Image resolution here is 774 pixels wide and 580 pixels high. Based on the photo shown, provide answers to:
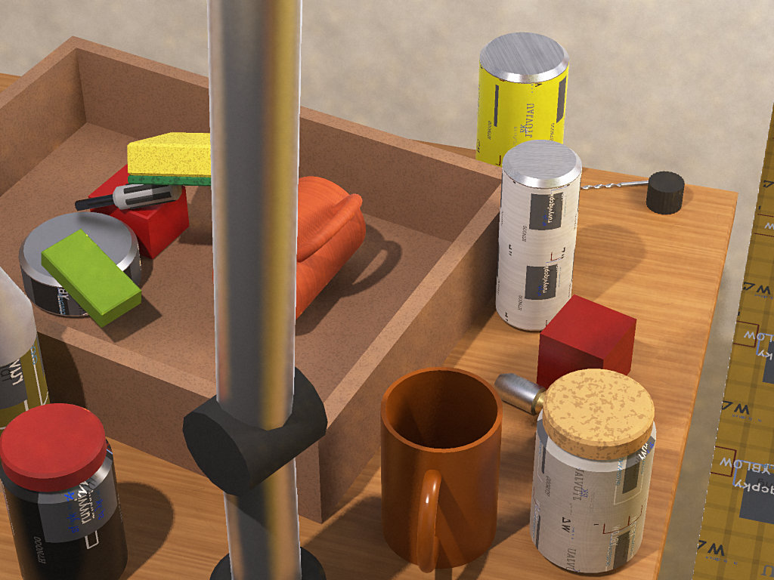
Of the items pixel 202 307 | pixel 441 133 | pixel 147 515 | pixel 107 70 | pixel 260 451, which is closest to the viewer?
pixel 260 451

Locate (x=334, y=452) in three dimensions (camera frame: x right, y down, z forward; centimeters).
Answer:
(-3.2, 10.0, 105.8)

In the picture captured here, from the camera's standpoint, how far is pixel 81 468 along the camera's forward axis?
963 millimetres

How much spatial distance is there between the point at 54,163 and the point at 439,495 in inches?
20.23

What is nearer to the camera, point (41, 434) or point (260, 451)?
point (260, 451)

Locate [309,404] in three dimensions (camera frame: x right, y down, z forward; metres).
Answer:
(-0.041, 0.060, 0.906)

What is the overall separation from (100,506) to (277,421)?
15.7 cm

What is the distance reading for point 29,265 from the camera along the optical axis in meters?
1.213

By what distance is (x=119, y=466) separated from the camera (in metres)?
1.116

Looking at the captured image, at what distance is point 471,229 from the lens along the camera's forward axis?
3.878 feet

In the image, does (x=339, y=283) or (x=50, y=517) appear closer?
(x=50, y=517)

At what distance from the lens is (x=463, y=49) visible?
66.32 inches

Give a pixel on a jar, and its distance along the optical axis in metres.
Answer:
[592, 470], 0.981 metres

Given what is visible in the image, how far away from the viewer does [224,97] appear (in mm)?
745

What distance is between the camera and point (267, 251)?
80.3 centimetres

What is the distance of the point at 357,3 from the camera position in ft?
5.528

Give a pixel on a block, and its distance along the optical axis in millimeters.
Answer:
(91,277), 1181 millimeters

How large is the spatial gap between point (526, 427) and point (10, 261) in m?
0.409
